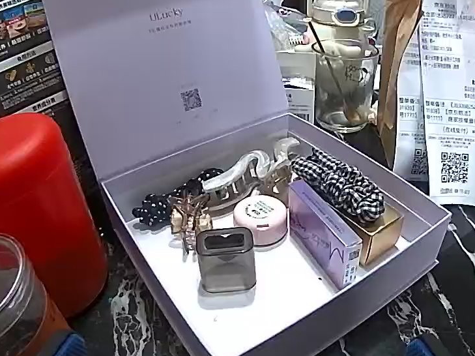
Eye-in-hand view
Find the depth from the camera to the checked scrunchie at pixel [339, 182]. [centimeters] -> 32
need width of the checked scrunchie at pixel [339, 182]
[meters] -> 0.04
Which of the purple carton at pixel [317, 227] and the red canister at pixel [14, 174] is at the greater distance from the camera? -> purple carton
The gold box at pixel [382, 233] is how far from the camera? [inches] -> 12
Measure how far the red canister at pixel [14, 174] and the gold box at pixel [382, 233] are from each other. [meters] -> 0.28
